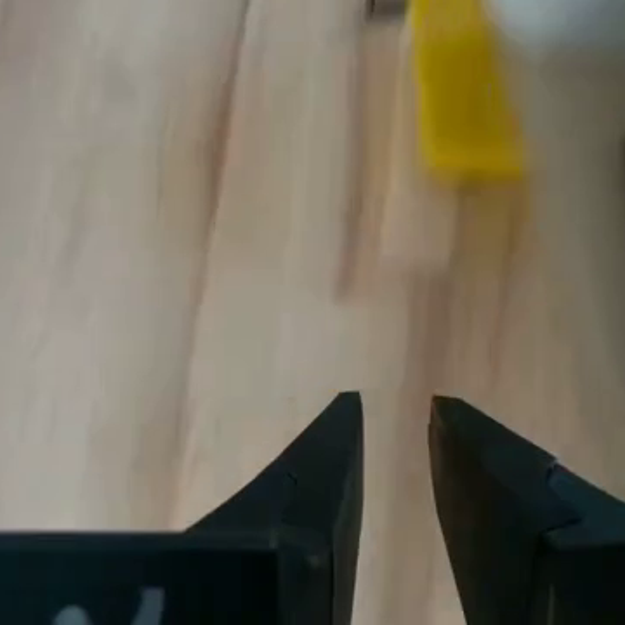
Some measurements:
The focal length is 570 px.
The yellow basket at <469, 132> is the target. How far do I shift sideways and vertically to align? Answer in a sentence. The sideways and vertical offset from the gripper's axis to the yellow basket at <469, 132> is 2.1 inches right and 1.6 inches up.
Would the gripper still be short of the yellow basket at <469, 132> after advancing 18 inches in the direction it points? (yes/no) No
